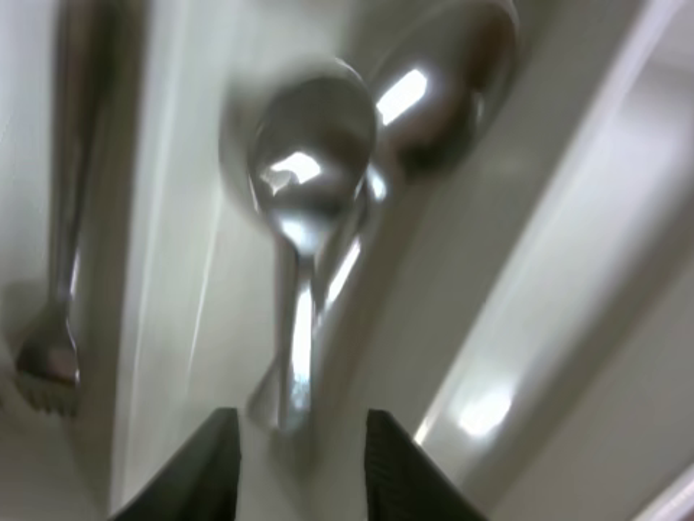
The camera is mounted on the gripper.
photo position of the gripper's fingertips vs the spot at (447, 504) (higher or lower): Higher
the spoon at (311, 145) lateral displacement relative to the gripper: Right: 0.5 centimetres
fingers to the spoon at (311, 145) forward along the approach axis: 8.9 centimetres
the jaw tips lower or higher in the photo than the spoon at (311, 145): Lower
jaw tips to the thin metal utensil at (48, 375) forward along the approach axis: 9.6 centimetres
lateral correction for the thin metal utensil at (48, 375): Left
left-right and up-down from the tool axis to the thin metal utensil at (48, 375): Left: 11.2 centimetres and down: 6.4 centimetres
